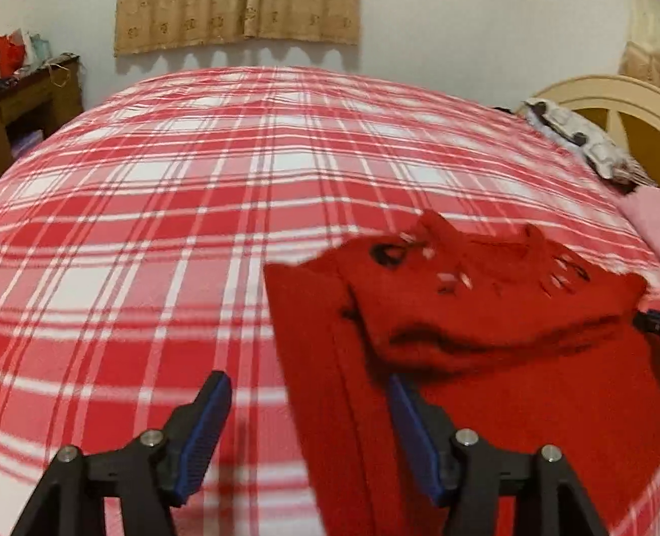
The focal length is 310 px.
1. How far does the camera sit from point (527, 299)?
roughly 220 millimeters
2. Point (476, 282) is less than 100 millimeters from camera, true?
nope
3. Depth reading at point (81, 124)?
roughly 438 millimeters
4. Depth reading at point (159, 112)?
roughly 461 millimeters
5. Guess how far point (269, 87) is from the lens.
roughly 637 millimeters
